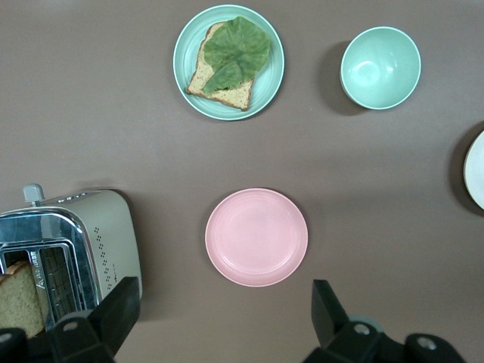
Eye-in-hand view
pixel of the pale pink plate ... (257, 237)
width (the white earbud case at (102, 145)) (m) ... white earbud case not found
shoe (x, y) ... not in frame
